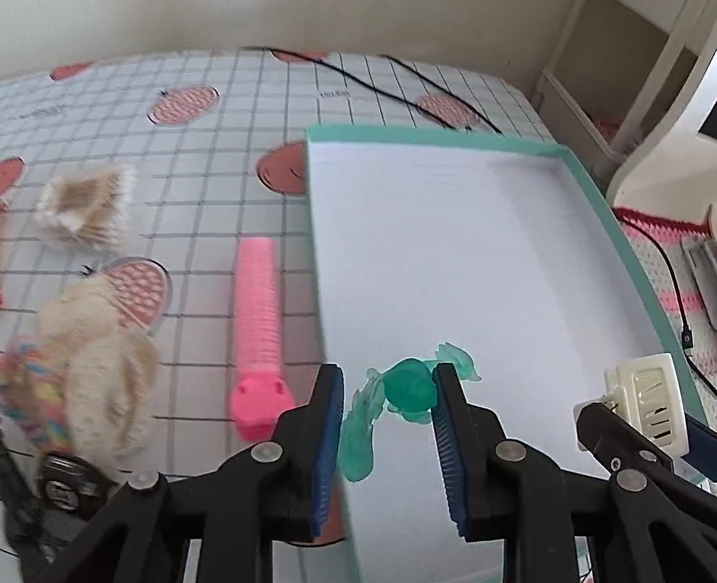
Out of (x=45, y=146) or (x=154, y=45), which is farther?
(x=154, y=45)

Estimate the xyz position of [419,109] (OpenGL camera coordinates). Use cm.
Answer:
(5.8, 17.7, -36.5)

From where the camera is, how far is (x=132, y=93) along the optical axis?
32.9 cm

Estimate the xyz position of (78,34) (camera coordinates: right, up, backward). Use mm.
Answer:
(-398, 347, -377)

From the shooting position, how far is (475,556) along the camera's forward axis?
16.1 cm

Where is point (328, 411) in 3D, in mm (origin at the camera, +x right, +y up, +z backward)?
(-7, -29, -95)

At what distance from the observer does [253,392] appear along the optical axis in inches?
6.69

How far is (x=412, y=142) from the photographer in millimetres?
298

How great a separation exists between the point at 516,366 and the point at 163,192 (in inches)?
10.34

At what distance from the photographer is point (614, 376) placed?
15.4 centimetres

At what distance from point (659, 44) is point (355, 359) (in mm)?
622

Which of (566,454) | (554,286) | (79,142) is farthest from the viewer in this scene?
(79,142)

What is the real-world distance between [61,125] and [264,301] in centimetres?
31.0

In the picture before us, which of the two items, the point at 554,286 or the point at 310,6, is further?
the point at 310,6

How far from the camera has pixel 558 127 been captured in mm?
482

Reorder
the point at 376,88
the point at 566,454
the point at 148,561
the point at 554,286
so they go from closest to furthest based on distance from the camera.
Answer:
the point at 148,561 → the point at 566,454 → the point at 554,286 → the point at 376,88

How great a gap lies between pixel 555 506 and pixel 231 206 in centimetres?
25.6

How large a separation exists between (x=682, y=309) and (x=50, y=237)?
48.9 cm

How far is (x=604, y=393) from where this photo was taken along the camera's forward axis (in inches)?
8.55

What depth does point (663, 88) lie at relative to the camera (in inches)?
12.27

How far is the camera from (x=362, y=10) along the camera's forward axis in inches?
17.07

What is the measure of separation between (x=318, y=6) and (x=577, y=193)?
0.39 metres
